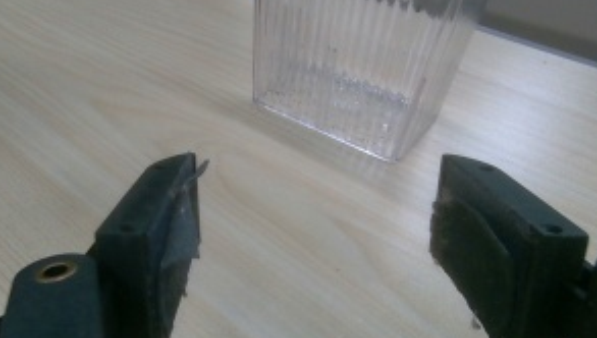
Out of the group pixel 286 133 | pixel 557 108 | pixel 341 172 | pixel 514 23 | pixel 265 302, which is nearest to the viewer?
pixel 265 302

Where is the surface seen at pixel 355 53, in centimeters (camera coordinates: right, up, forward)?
(2.7, 5.6, 21.5)

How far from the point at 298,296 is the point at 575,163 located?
0.196 meters

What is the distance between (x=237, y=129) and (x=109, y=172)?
0.240ft

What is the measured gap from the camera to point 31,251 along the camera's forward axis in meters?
0.162

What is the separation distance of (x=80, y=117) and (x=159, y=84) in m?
0.056

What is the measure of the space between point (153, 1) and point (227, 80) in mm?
164

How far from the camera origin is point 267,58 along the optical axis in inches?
9.65

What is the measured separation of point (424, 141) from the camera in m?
0.262

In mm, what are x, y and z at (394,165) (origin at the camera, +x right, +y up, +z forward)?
(50, 2, 238)

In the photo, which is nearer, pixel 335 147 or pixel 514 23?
pixel 335 147

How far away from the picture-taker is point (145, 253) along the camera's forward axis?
0.218ft

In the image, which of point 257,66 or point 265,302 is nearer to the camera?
point 265,302

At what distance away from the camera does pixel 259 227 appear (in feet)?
0.621

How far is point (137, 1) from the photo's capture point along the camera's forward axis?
0.387 metres

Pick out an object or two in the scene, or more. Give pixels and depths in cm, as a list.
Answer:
- box (375, 23): 20.1 cm

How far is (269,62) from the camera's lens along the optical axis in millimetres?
246

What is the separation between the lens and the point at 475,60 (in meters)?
0.376
